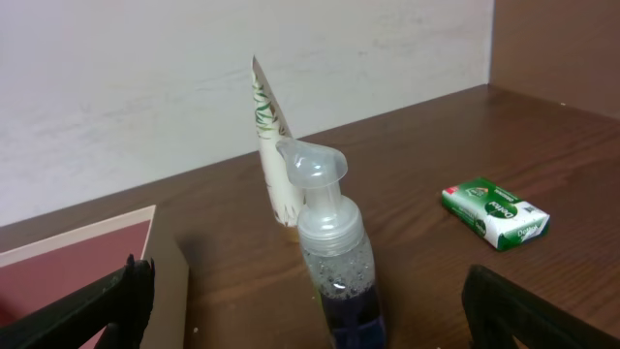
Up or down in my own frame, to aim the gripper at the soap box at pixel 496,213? down
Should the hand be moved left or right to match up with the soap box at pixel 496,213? right
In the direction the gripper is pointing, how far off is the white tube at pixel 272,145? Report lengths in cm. about 22.3 centimetres
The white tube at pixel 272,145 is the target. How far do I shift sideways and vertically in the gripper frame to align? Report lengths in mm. left 36 millimetres / down 34 millimetres
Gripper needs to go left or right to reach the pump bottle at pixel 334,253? right
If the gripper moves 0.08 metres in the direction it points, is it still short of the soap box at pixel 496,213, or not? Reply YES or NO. YES
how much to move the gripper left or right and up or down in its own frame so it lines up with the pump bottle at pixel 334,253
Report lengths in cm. right 1.6 centimetres / down 4.6 centimetres
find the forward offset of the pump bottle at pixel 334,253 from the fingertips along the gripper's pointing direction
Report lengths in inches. about 2.9 inches
